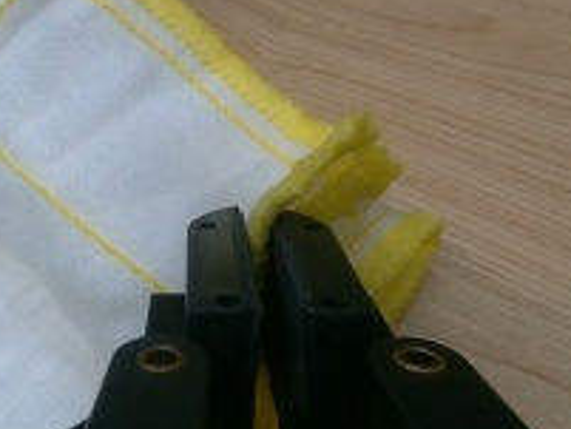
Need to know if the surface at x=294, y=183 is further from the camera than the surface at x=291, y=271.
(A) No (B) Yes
B
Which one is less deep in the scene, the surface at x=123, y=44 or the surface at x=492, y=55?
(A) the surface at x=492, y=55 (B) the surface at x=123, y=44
B
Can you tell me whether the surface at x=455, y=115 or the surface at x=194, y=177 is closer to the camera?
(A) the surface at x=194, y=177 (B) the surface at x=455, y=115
A
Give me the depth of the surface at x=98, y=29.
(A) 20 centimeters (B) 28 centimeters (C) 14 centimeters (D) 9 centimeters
C
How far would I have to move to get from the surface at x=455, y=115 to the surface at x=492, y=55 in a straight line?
3 centimeters
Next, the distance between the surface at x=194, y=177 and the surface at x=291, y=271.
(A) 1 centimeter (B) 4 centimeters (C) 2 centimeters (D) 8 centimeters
B
